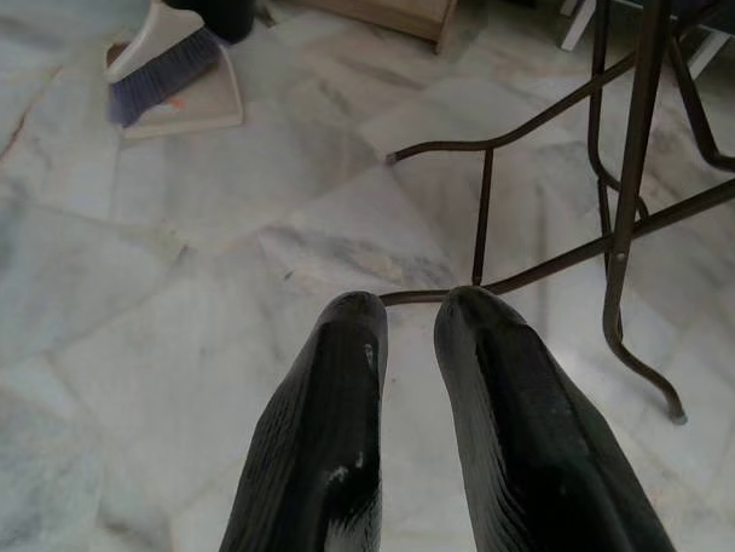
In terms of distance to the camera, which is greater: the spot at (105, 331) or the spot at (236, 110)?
The spot at (236, 110) sits farther back.
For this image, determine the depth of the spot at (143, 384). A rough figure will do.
0.80 m or so.
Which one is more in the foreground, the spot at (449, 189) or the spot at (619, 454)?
The spot at (619, 454) is closest.
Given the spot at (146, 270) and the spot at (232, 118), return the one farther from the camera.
The spot at (232, 118) is the farther one.
